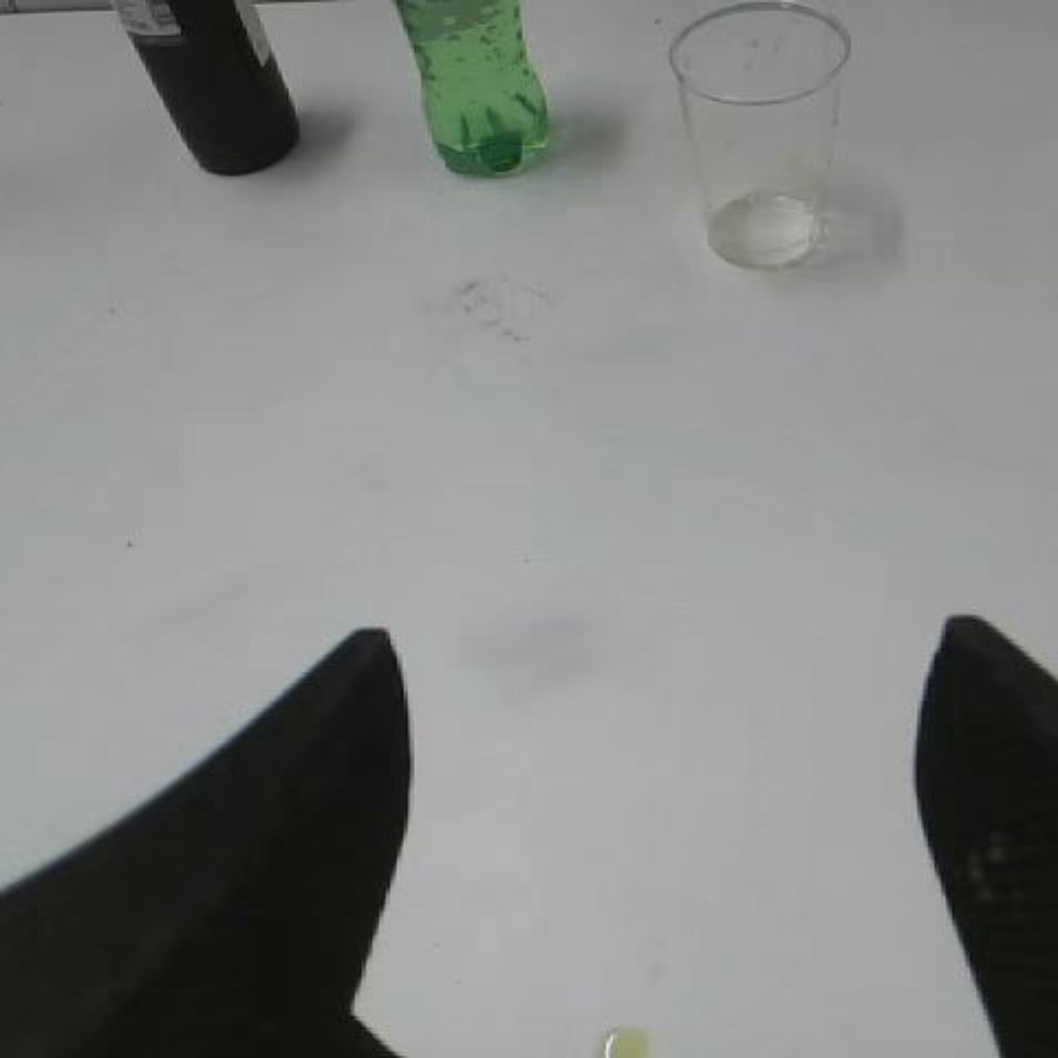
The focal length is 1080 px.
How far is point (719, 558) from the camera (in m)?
0.40
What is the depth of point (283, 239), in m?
0.53
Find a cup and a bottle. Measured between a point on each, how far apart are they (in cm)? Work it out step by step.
Cup: at (757, 65), depth ≈ 47.2 cm
Bottle: at (203, 49), depth ≈ 51.4 cm
Offset in the image plane ≈ 25.9 cm
Depth offset = 51.4 − 47.2 = 4.2 cm
Total distance = √(offset in the image plane² + depth offset²) = √(25.9² + 4.2²) = 26.2 cm
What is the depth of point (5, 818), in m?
0.36
